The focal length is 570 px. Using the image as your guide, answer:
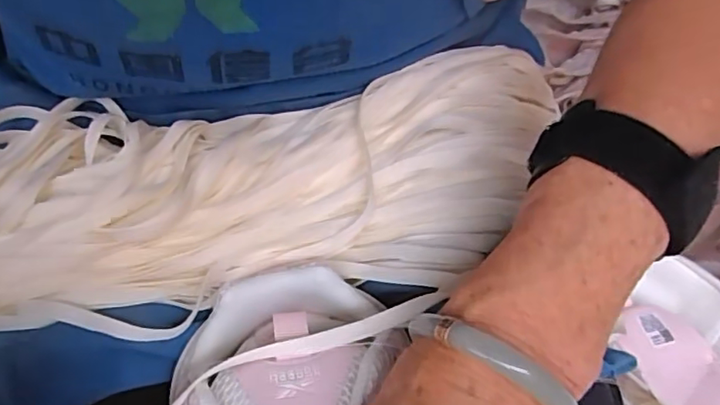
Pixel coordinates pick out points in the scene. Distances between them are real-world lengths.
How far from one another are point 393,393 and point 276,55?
16.7cm

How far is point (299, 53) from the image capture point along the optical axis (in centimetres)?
27.9

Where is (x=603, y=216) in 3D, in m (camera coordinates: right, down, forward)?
(0.083, 0.005, 0.201)

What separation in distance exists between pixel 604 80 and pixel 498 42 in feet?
0.51

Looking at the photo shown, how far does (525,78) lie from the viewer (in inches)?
14.71

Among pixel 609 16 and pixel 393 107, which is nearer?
pixel 393 107

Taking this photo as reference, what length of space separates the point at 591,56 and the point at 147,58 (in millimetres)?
647

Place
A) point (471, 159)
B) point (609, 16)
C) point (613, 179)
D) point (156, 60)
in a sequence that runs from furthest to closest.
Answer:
point (609, 16), point (471, 159), point (156, 60), point (613, 179)

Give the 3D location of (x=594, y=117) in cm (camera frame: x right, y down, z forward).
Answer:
(8.9, -3.2, 22.7)

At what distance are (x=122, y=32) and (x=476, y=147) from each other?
188 mm

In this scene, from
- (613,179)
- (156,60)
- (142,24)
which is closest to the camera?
(613,179)

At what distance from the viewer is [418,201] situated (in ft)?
1.02

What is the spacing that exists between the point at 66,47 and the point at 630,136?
249 mm

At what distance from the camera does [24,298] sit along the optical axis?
0.26 meters

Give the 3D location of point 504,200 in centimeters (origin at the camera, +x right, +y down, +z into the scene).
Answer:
(7.4, 0.0, 30.3)

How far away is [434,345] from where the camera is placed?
20.1 centimetres

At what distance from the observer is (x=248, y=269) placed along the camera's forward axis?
305 mm

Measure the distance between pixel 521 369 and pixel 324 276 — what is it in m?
0.12

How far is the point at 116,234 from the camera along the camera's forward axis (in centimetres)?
26.8

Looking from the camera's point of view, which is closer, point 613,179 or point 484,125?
point 613,179

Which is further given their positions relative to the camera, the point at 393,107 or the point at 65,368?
the point at 393,107

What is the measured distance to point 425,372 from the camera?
0.20 meters

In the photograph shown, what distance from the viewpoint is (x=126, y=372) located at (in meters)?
0.26
